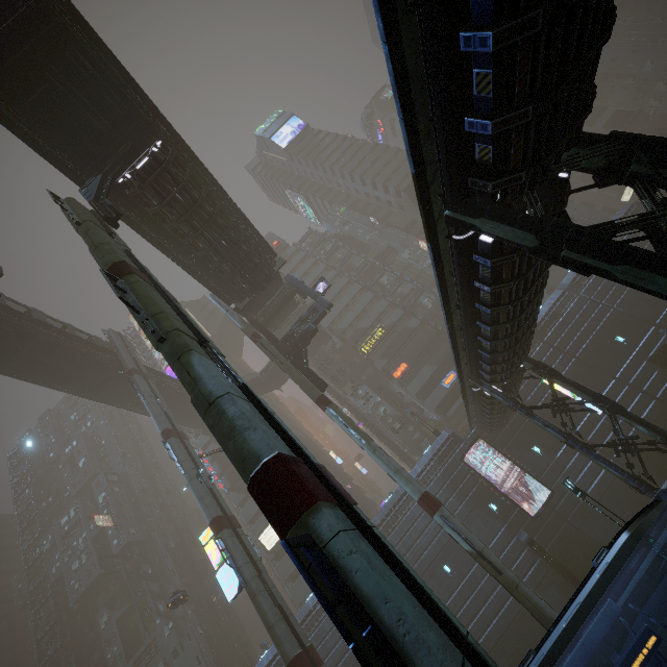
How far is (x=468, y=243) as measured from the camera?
9.23 m

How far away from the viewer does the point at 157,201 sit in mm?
18703

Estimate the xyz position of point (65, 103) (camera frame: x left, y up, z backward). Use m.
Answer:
(12.23, 10.47, -15.20)

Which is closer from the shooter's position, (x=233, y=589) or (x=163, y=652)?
(x=233, y=589)

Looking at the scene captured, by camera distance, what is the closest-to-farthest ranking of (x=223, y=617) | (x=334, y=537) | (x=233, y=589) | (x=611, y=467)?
(x=334, y=537) → (x=611, y=467) → (x=233, y=589) → (x=223, y=617)

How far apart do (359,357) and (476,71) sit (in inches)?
1880

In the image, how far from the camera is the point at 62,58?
47.5 ft

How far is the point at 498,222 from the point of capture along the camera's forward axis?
307 inches

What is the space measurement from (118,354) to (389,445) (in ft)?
112

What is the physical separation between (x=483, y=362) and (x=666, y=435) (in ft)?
28.4

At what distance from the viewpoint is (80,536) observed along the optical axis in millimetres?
56188

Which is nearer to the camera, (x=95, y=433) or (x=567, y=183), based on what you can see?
(x=567, y=183)

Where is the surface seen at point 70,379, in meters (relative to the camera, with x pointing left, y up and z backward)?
(26.24, -4.62, -33.25)

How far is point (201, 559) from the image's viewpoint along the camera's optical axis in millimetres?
58031

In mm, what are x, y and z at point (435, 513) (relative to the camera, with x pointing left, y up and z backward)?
(-5418, -9585, -17781)

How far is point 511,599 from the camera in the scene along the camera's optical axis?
2447 centimetres

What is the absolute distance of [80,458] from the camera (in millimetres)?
66562

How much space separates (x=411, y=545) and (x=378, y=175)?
195 ft

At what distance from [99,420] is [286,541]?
3352 inches

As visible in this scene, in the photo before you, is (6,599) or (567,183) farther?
(6,599)

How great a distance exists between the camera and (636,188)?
7.55 m

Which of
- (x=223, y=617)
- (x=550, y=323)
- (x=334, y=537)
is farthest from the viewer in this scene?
(x=223, y=617)

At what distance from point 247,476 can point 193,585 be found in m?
65.4
